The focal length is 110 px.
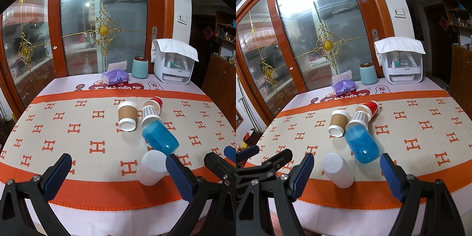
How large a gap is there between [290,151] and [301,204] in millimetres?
213

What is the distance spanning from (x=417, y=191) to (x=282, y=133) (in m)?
0.603

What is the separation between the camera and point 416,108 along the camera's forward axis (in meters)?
0.436

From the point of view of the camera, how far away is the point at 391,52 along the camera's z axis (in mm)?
543

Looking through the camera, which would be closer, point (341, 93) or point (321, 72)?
point (341, 93)

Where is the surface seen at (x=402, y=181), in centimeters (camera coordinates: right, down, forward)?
(4.0, 5.0, 7.3)

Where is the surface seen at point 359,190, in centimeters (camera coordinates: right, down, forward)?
(1.7, 18.1, 23.6)

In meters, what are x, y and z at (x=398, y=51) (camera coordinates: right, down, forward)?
(0.268, -0.398, 0.538)

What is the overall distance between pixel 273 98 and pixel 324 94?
3.386 feet

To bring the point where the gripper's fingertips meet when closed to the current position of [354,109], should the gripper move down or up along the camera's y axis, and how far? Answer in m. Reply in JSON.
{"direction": "up", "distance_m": 0.084}

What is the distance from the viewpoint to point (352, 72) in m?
0.834

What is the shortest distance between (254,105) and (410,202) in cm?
160.5

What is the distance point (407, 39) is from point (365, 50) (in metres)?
0.327

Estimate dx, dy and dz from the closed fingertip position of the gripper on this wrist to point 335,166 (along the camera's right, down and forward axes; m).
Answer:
(-0.030, 0.054, 0.083)

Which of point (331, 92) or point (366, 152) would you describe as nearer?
point (366, 152)

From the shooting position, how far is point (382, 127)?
394 mm

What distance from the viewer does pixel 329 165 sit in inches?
8.39

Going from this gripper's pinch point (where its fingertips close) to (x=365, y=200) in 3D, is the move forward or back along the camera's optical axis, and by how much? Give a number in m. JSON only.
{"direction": "forward", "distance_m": 0.085}

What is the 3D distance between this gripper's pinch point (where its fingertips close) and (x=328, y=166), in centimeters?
11.3

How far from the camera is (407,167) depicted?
0.842 ft

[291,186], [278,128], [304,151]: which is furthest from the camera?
[278,128]

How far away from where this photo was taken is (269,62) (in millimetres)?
788

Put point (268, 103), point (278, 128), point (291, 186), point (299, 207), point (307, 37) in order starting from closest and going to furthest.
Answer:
point (291, 186) < point (299, 207) < point (278, 128) < point (307, 37) < point (268, 103)

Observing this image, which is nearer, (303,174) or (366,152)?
(303,174)

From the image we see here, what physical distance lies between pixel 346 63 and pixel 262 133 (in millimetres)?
1513

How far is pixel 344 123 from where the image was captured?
394 mm

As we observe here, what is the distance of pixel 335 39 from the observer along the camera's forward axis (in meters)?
0.661
